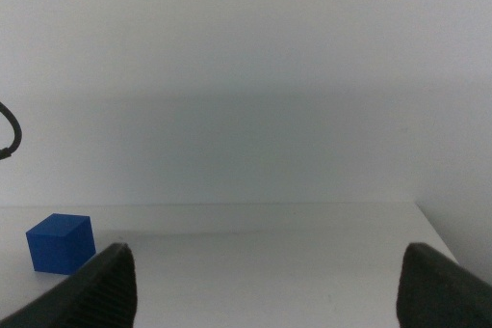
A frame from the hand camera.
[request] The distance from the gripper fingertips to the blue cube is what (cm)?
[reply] 42.1 centimeters.
